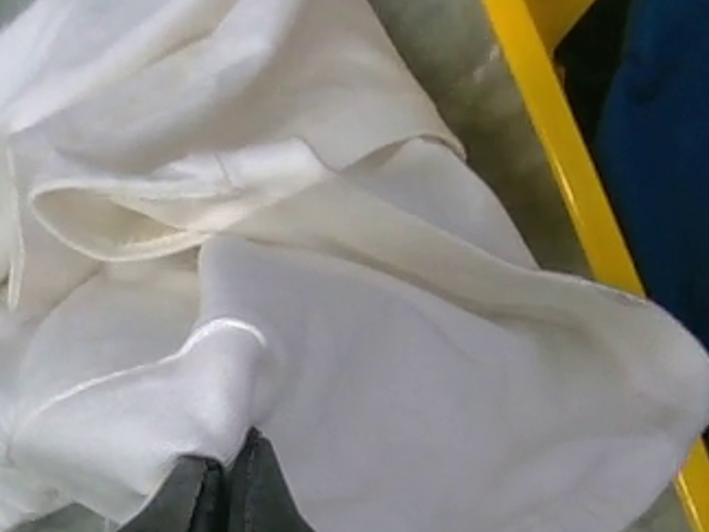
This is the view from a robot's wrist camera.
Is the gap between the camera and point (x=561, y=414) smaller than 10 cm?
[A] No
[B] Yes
[A]
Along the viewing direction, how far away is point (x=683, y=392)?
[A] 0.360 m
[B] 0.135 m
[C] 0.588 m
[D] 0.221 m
[D]
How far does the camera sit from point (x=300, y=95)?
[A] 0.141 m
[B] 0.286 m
[B]
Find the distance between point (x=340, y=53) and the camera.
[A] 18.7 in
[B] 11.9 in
[B]
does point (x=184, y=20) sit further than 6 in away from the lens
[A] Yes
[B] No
[A]
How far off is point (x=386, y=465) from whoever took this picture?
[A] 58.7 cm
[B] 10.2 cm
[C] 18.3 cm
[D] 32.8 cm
[C]
